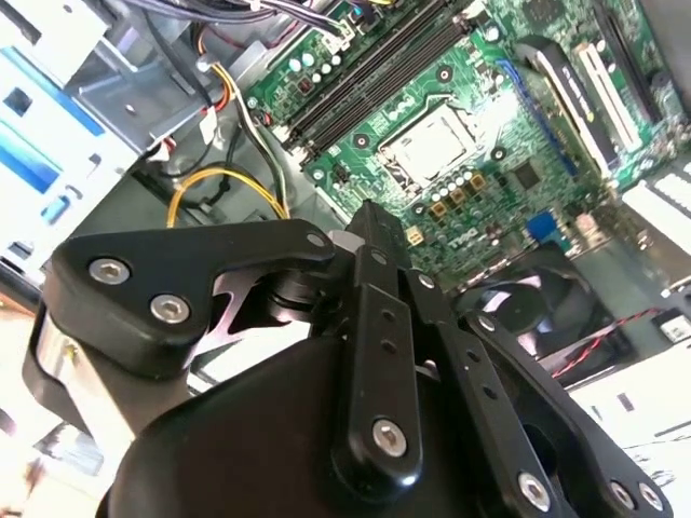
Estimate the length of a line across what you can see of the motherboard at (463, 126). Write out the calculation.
Physical size: about 26.4 cm
Opposite edges: (304, 173), (664, 68)
Apparent size = sqrt((664 - 304)^2 + (173 - 68)^2) = 375 px
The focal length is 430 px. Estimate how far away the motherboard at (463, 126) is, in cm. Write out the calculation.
Distance = focal length * physical size / apparent size = 430 * 26.4 / 375 = 30.3 cm
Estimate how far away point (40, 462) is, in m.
0.493
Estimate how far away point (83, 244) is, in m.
0.077
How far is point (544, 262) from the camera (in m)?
0.304
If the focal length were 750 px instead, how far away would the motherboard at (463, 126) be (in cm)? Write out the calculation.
Distance = focal length * physical size / apparent size = 750 * 26.4 / 375 = 52.8 cm
